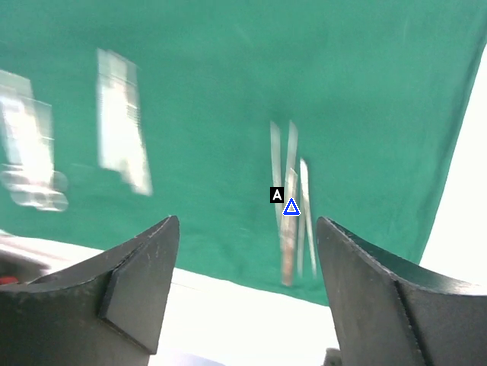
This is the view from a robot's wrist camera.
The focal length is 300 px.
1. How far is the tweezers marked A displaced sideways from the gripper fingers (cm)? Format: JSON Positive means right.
{"right_cm": 4.4}
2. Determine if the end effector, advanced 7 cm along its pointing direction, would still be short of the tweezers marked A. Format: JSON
{"value": true}
